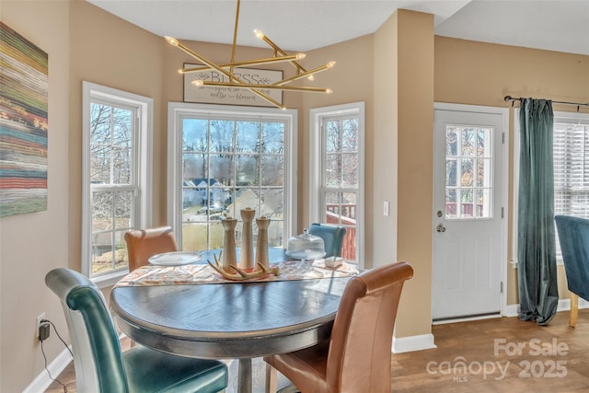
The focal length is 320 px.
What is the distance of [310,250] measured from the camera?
2.18 meters

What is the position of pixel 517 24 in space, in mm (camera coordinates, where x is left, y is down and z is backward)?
(-1964, -1515, -2820)

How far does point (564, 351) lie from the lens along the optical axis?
2.55 meters

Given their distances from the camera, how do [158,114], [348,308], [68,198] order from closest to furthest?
[348,308] → [68,198] → [158,114]

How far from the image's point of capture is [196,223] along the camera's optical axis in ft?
10.5

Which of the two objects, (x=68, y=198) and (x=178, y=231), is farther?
(x=178, y=231)

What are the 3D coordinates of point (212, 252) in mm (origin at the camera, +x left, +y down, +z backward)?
(609, 415, -2367)

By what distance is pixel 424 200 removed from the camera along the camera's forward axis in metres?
2.63

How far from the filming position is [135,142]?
288 cm

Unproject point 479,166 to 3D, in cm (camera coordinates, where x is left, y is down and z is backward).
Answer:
(-181, -30, -314)

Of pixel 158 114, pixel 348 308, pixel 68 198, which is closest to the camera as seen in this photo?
pixel 348 308

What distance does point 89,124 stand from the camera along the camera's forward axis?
98.0 inches

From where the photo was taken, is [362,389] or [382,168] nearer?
[362,389]

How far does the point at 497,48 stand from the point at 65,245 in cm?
418

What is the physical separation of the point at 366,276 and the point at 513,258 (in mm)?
2775

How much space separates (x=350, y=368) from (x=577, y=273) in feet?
8.90

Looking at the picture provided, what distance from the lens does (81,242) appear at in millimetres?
2482

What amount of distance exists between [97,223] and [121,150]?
0.65 m

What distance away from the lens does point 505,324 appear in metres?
3.04

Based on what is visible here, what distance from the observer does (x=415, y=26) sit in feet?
8.40

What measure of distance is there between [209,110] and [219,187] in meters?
0.75

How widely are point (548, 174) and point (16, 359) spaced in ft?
14.4
